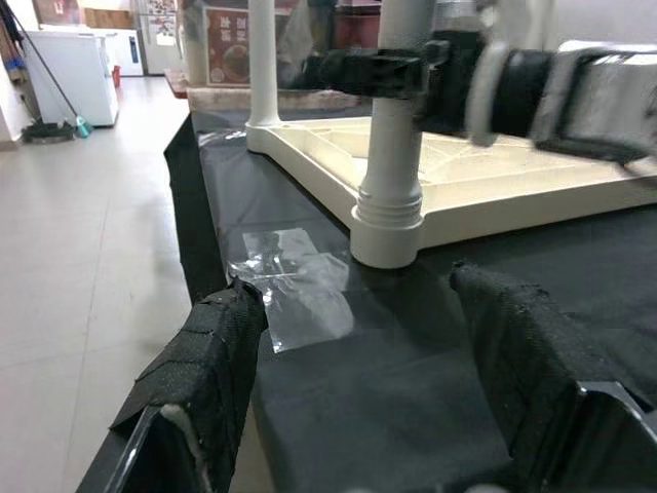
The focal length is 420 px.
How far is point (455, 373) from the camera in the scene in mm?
206

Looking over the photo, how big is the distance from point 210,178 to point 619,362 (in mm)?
396

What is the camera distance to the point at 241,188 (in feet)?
1.416

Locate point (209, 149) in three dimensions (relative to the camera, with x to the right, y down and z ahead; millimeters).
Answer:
(-161, -127, 557)

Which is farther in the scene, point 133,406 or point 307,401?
point 307,401

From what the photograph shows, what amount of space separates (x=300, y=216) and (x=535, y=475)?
0.316 m

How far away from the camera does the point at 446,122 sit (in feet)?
0.760

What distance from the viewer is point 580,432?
61 millimetres

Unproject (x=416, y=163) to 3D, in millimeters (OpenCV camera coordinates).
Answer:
(56, -52, 269)

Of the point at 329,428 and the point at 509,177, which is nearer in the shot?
the point at 329,428

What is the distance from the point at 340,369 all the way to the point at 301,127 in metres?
0.357

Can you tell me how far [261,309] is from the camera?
0.105 metres

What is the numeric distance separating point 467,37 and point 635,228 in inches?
10.83

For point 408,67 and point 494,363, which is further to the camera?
point 408,67

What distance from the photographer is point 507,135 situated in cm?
22.4

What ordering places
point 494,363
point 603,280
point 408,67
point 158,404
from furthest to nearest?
point 603,280 > point 408,67 > point 494,363 > point 158,404

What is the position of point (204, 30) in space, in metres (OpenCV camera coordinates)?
(-0.305, -0.520, 1.008)

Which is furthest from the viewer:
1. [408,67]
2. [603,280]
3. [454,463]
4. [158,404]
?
[603,280]

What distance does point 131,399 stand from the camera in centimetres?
6.4

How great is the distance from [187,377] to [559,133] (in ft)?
0.674

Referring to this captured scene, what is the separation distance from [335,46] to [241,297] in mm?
1202

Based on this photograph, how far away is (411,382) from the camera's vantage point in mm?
201

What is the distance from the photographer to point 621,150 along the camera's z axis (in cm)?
19.0
